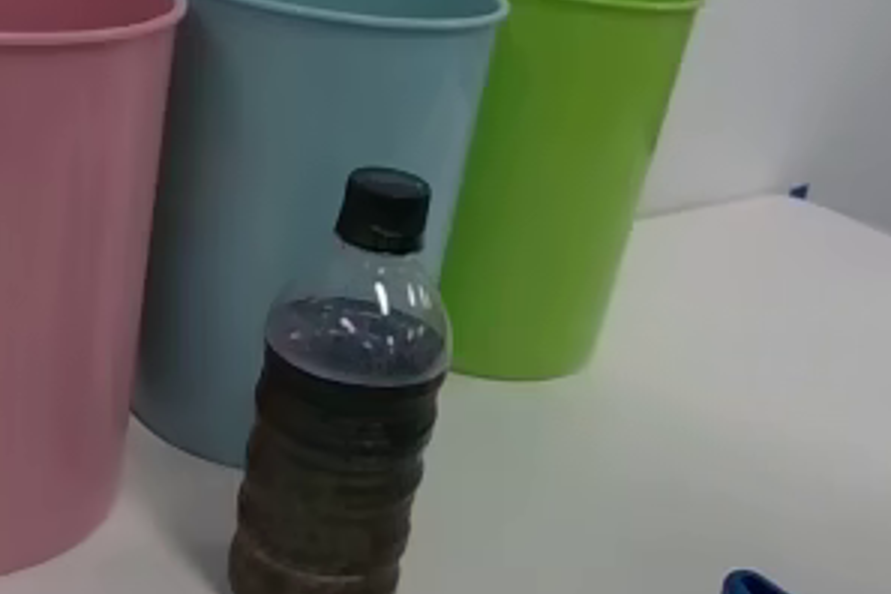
Q: If this photo were flipped upside down, would the bottle at x=349, y=382 appear above the black cap at x=373, y=208?
A: yes
Q: To fill a windowsill from end to end, which would you need a smaller number of, the black cap at x=373, y=208 or the bottle at x=349, y=382?
A: the bottle
Q: Reading the picture downward from its upper edge, which comes last, the bottle at x=349, y=382 or the black cap at x=373, y=208?
A: the bottle
Q: Which word should go in the gap of 'in real life, the bottle at x=349, y=382 is ___ than the black cap at x=373, y=208', smaller or bigger?
A: bigger
